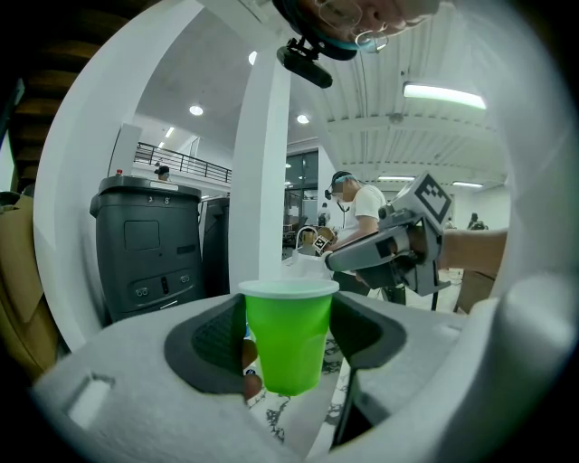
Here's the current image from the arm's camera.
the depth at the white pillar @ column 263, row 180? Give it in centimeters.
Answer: 61.1 cm.
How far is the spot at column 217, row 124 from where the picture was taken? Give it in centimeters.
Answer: Looks like 374.2 cm.
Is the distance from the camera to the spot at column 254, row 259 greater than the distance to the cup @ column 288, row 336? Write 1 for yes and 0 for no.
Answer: 1
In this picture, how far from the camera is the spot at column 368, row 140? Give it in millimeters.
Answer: I'd say 2256 mm.
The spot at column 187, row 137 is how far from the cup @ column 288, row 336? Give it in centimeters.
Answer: Straight line: 653.4 cm.
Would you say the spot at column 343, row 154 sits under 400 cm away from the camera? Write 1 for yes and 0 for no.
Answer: 1
